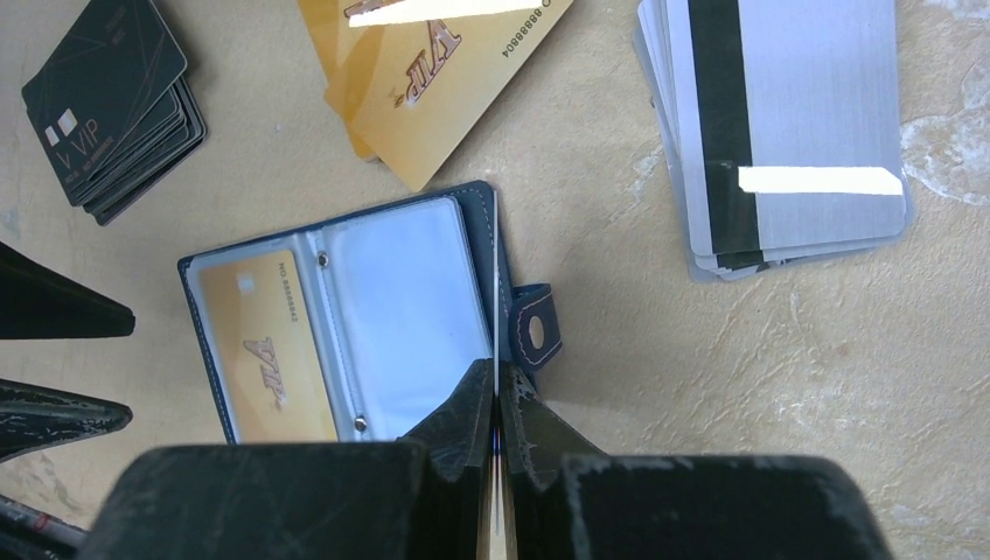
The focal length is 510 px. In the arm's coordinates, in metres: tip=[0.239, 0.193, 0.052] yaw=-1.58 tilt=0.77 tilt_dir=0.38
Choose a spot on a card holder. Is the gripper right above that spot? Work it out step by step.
Card holder: pixel (390, 320)
Where the gripper would land: (531, 351)
Gap right in the image ~ -0.056 m
Gap up in the image ~ 0.007 m
Image right, in the arm's axes = (cos(yaw), sin(yaw)) = (cos(-1.58), sin(-1.58)) = (-0.009, -1.000)
Image up, in the arm's axes = (-sin(yaw), cos(yaw)) = (1.000, -0.009)
Move = gap right * image right + gap up * image up = -0.056 * (-0.009, -1.000) + 0.007 * (1.000, -0.009) = (0.008, 0.056) m
Goal = tip + move = (0.239, 0.193) + (0.008, 0.056) = (0.247, 0.249) m
Distance to move = sqrt(0.008**2 + 0.056**2) = 0.057 m
Lined up (within 0.02 m)? 0.057 >= 0.02, so no
